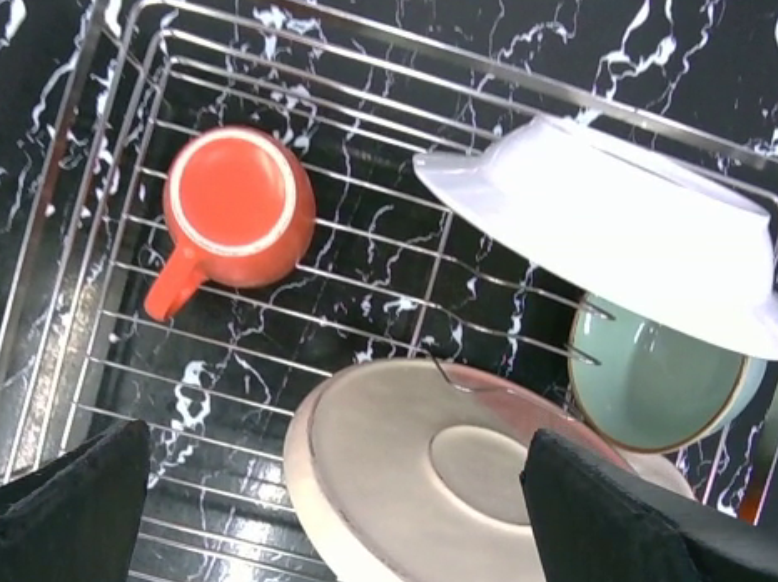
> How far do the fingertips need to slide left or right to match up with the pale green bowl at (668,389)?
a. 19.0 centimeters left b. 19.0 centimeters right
b
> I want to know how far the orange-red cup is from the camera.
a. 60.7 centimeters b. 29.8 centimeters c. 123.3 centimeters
b
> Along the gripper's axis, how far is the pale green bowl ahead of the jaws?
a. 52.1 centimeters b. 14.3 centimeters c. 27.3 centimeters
b
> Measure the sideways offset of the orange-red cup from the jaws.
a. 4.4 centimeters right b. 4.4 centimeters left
b
